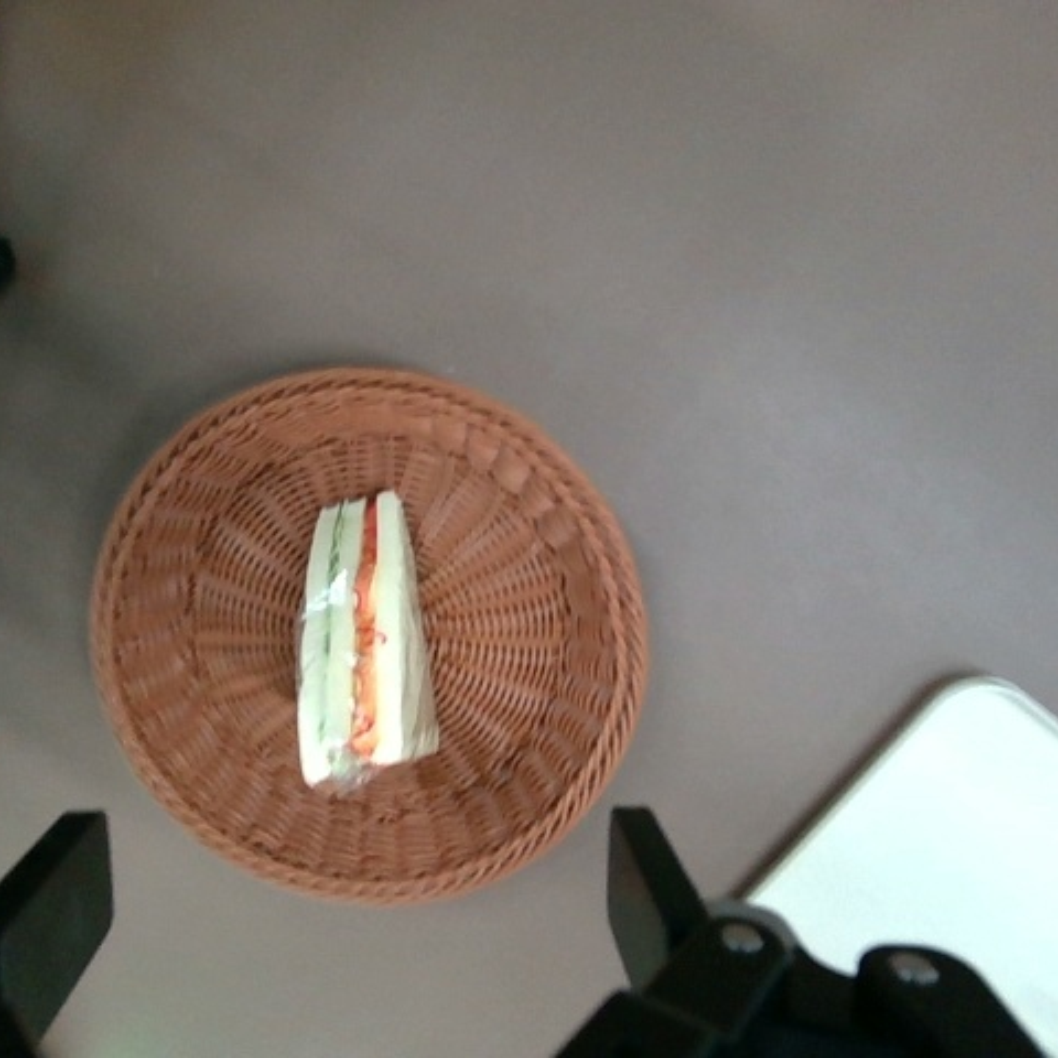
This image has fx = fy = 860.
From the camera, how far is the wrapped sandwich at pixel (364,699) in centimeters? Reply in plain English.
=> Estimated at 39.0cm.
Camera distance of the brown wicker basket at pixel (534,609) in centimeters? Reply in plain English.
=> I'd estimate 48.2cm.
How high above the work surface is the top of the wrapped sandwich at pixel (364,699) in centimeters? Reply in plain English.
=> Its top is 12.9cm up.
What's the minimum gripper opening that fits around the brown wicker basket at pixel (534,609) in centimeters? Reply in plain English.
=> It measures about 29.0cm.
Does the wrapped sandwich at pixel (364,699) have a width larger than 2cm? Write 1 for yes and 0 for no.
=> 1
